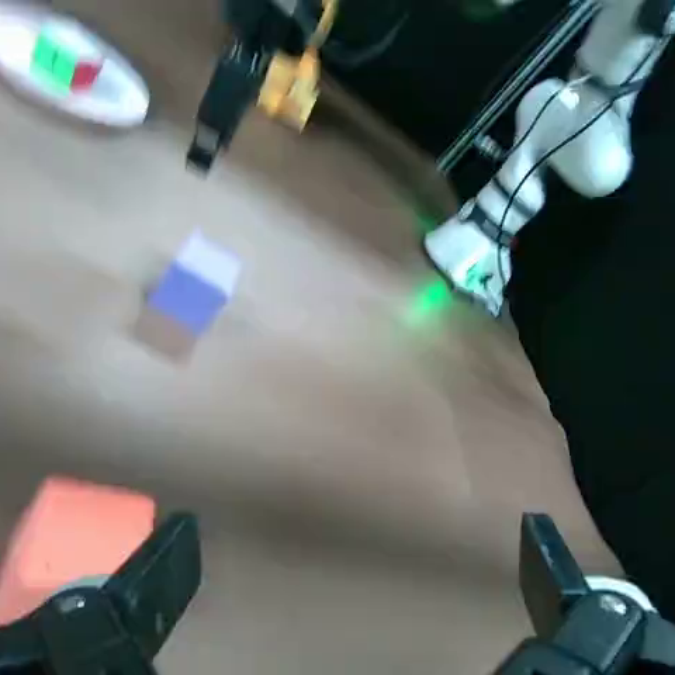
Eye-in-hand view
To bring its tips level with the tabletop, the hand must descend 26.6 cm.
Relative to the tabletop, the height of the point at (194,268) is 6.2 cm.
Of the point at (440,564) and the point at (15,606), the point at (440,564) is lower.
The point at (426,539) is 0.0 cm above the tabletop.
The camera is 37.6 cm above the tabletop.
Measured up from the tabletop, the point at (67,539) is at 6.0 cm.
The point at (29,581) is 5.9 cm above the tabletop.
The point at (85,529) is 6.0 cm above the tabletop.
